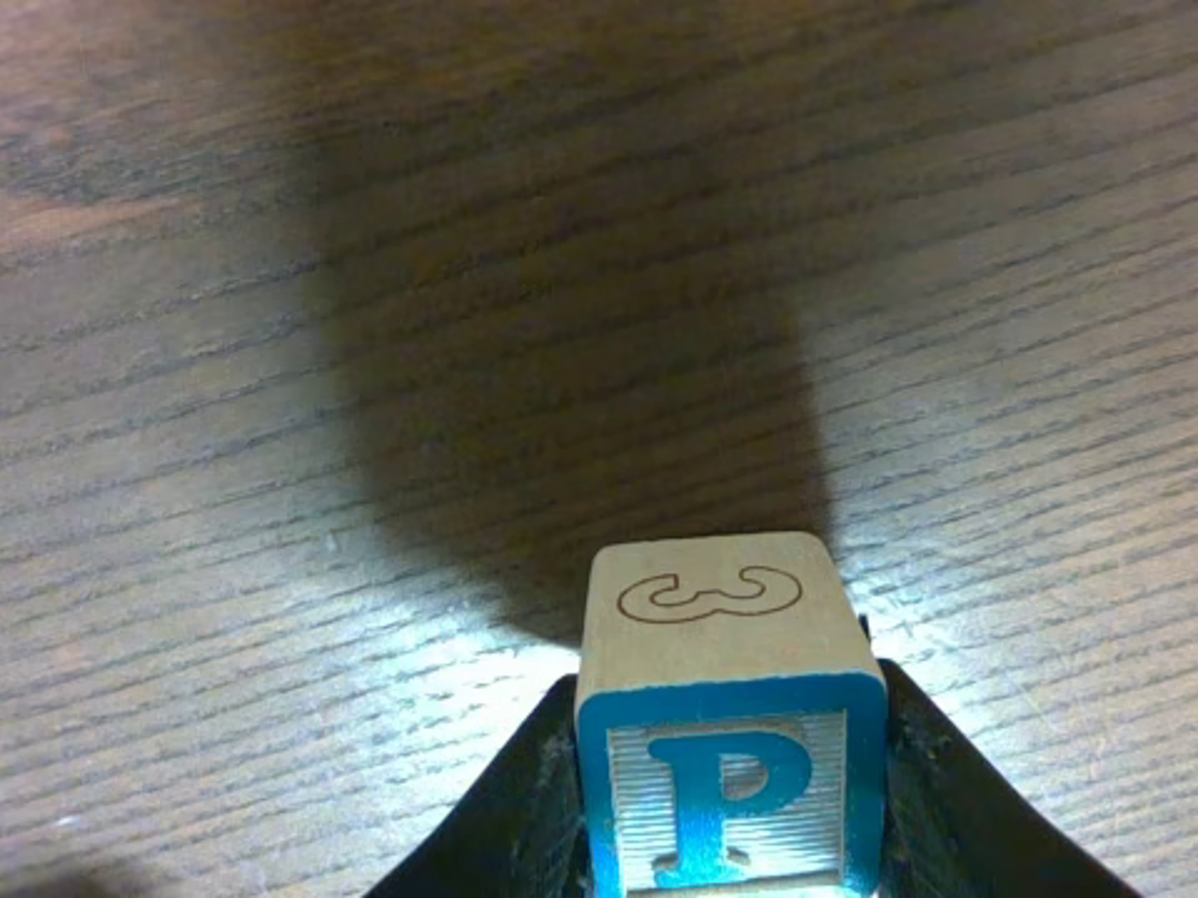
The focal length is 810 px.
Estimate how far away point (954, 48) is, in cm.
8.7
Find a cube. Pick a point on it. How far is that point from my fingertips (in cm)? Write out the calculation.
Where the fingertips would meet: pixel (708, 742), depth: about 9.5 cm
Cube: pixel (732, 684), depth: about 7.5 cm
Forward = object depth - fingertip depth = 7.5 - 9.5 = -2.0 cm
Right of the fingertips: about 0.2 cm
Down from the fingertips: about -1.3 cm
Total distance = sqrt(forward^2 + right^2 + down^2) = sqrt((-2.0)^2 + 0.2^2 + (-1.3)^2) = 2.4 cm
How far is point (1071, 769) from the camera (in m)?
0.12
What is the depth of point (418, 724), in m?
0.11
